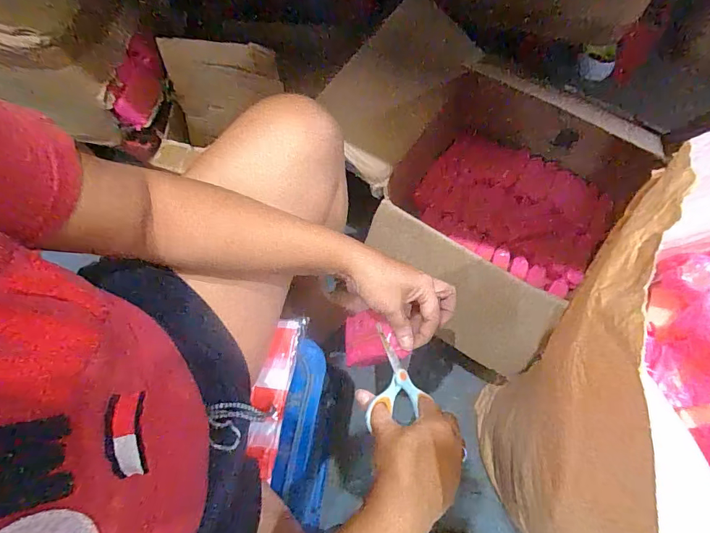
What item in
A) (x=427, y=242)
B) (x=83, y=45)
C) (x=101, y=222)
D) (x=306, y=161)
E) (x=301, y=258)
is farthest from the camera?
(x=83, y=45)

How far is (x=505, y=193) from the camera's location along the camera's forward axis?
842 millimetres

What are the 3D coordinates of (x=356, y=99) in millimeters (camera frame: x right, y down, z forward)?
(2, -284, 712)

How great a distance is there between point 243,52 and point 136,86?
229 mm

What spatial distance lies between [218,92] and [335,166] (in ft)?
1.300

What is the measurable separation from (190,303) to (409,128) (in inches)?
19.37

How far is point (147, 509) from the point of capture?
25.2cm

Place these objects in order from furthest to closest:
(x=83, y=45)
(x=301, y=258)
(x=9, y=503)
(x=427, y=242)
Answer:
1. (x=83, y=45)
2. (x=427, y=242)
3. (x=301, y=258)
4. (x=9, y=503)

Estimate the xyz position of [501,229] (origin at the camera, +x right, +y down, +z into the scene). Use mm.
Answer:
(285, -71, 814)

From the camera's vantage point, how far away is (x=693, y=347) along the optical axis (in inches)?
12.48

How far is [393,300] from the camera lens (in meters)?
0.401

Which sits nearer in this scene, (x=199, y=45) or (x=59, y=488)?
(x=59, y=488)

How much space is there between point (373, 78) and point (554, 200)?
42.0cm

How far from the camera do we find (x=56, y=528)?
0.718ft

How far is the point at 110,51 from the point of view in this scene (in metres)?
0.712

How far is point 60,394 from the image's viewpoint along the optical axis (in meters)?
0.241

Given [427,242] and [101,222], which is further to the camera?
[427,242]

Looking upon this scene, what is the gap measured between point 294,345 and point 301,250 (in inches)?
7.44

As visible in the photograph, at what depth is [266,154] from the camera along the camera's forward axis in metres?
0.479

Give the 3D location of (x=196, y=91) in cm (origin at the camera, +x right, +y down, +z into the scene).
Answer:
(-28.8, -31.8, 76.1)

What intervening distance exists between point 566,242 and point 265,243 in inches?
24.45

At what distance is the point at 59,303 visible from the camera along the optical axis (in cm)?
24.2

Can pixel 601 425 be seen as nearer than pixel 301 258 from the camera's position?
Yes
